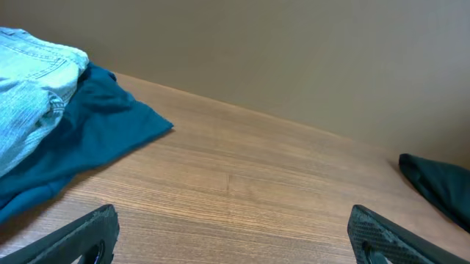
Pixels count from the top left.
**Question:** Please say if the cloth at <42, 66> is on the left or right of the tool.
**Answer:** left

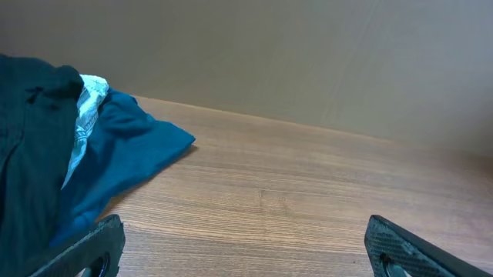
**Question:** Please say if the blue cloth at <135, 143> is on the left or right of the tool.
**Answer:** left

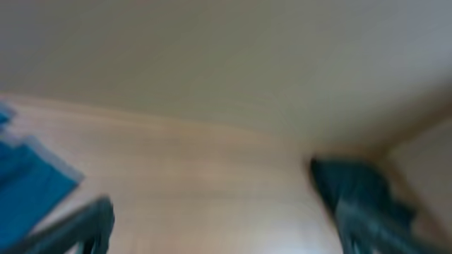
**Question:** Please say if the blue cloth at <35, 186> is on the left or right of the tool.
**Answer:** left

